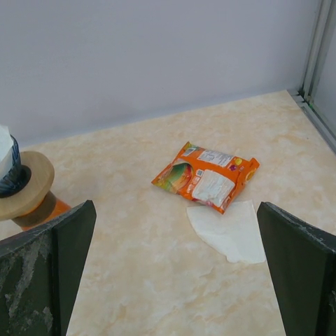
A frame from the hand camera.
**In this picture, how far from the camera is the spot at <164, 212> (inches)?**
It's 19.6 inches away.

**Now find how far the orange snack packet at pixel <206, 175> is from the table at pixel <135, 281>. I need it in inches.**
About 8.3 inches apart.

**How far is the spot at <122, 69> from me, looking through this camera (inches)?**
23.2 inches, roughly.

**Which is farther away in this picture, the table at pixel <135, 281> or the orange snack packet at pixel <206, 175>?**
The orange snack packet is farther.

**How far does the spot at <147, 124> lie from the point of view of this shot (inches)?**
Somewhere near 26.1 inches.

**checking depth order, the spot at <96, 52> or the spot at <66, 311> nearer the camera?**
It looks like the spot at <66, 311> is nearer.

**Depth of the spot at <192, 61> from the viewer (inches)?**
I'd say 23.3 inches.

